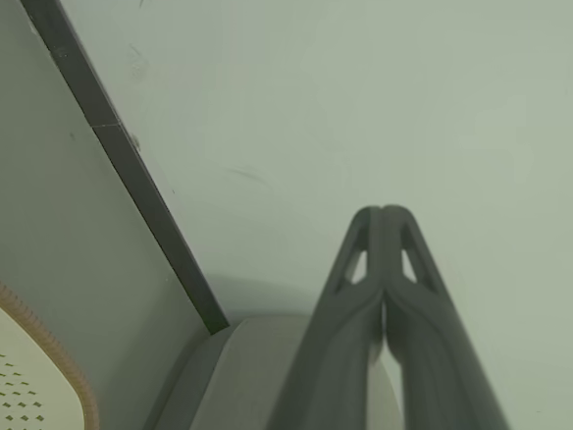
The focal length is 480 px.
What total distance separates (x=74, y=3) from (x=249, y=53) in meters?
0.20

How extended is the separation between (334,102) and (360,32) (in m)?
0.09

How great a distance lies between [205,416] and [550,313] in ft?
1.64

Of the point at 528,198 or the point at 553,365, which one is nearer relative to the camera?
the point at 528,198

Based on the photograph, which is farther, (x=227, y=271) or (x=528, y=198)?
(x=227, y=271)

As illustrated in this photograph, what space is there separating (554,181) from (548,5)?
0.22 m

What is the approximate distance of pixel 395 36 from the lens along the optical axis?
0.49 m

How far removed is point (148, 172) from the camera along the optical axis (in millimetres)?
702

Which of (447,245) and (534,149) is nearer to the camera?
(534,149)

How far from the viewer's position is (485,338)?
29.48 inches

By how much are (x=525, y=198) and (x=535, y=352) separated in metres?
0.31

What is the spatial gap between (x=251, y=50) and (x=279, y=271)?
1.156 feet

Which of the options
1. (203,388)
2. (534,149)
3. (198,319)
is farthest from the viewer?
(198,319)

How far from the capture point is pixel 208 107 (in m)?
0.61

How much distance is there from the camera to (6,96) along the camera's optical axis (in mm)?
558

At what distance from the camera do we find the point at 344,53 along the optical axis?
0.52 meters

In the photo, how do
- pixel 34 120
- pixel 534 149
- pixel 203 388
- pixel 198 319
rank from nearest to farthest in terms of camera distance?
pixel 534 149
pixel 34 120
pixel 203 388
pixel 198 319

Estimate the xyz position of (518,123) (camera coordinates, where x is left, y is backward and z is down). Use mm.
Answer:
(-264, -507, -103)

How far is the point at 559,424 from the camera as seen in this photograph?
840 mm

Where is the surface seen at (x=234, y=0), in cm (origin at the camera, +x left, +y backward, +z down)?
(5.8, -51.1, -22.9)

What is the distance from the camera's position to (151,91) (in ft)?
2.02

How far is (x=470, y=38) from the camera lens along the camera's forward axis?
0.46 meters

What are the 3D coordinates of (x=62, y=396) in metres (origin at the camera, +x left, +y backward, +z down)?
(0.183, -0.462, 0.150)
